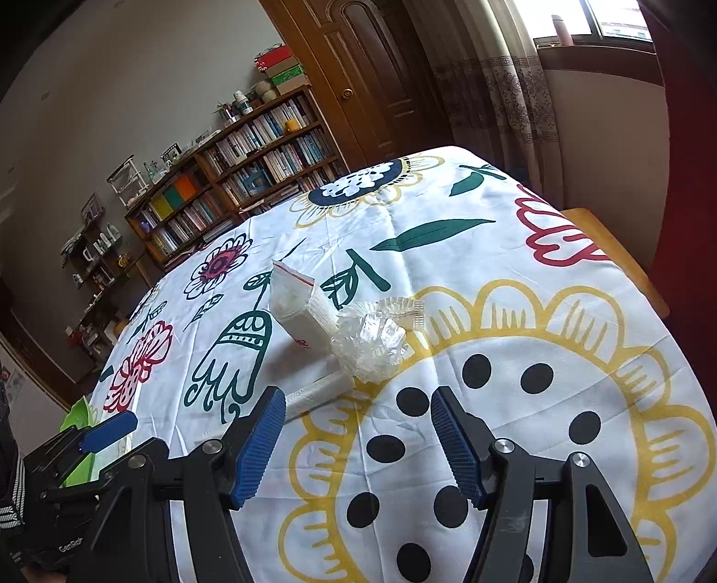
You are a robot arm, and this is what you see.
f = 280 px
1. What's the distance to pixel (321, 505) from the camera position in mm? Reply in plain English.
It's roughly 113 millimetres from the lens.
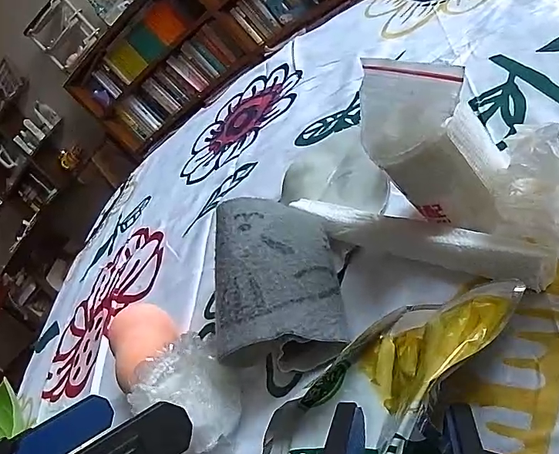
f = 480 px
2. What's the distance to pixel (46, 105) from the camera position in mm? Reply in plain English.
It's roughly 2354 millimetres from the lens.
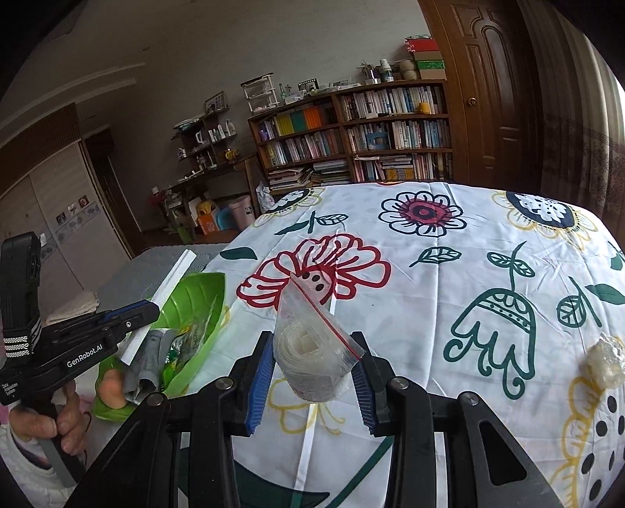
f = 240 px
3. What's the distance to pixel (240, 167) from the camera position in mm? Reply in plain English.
It's roughly 1827 millimetres from the lens.
